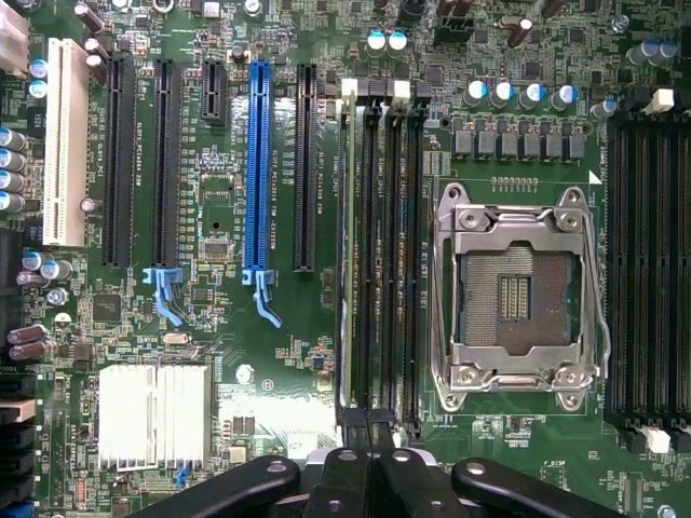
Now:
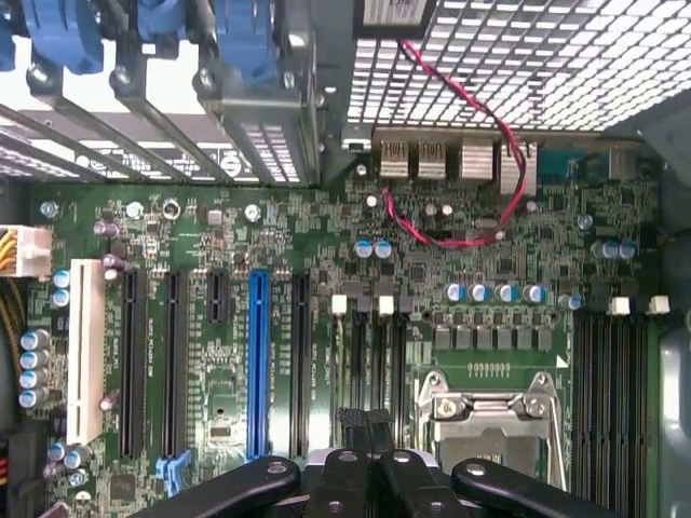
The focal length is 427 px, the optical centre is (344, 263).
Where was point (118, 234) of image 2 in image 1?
[103, 29]
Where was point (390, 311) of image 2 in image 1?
[406, 96]
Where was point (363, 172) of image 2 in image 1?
out of view
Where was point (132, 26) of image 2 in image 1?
out of view
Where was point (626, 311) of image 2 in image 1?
[670, 103]
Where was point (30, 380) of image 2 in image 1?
[3, 179]
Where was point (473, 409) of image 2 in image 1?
[498, 221]
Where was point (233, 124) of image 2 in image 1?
out of view
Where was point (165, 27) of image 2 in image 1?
out of view
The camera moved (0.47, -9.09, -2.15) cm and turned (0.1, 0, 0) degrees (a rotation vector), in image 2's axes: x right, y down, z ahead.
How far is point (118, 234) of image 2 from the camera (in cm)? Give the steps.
Same point in image 1: (103, 29)
Lens distortion: small
Corrected for the turn = (103, 29) rotated by (-0.1, 0, 0) degrees = (103, 30)
Parallax in y = 30 − 234 = -204 px
Pixels from centre = 30 − 263 = -233 px
Depth = (focal length × move down − pixels from centre × move ahead) ÷ parallax = (427 × (-9.09) − (-233) × (-2.15)) ÷ (-204) = (-3881.43 − 500.95) ÷ (-204) = -4382.38 ÷ (-204) = 21.5 cm
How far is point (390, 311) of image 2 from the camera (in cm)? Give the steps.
Same point in image 1: (406, 96)
Lens distortion: small
Corrected for the turn = (406, 96) rotated by (-0.1, 0, 0) degrees = (406, 97)
Parallax in y = 97 − 311 = -214 px
Pixels from centre = 97 − 263 = -166 px
Depth = (focal length × move down − pixels from centre × move ahead) ÷ parallax = (427 × (-9.09) − (-166) × (-2.15)) ÷ (-214) = (-3881.43 − 356.9) ÷ (-214) = -4238.33 ÷ (-214) = 19.8 cm
